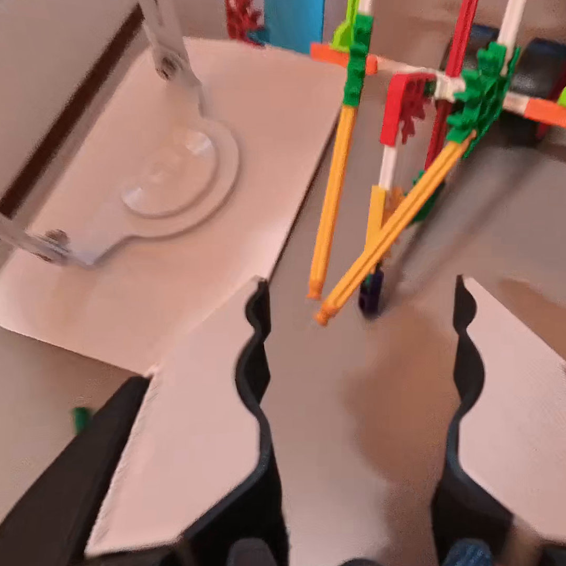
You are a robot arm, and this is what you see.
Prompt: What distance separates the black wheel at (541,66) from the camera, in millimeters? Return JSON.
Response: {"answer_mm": 179}

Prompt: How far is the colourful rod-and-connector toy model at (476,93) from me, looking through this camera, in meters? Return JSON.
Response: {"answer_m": 0.144}

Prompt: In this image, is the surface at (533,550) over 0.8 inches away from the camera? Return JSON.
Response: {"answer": true}

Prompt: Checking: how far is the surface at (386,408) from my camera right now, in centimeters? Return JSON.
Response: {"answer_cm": 17.7}

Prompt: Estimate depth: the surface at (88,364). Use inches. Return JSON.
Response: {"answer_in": 9.7}

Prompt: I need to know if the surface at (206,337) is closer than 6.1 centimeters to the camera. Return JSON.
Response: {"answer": false}

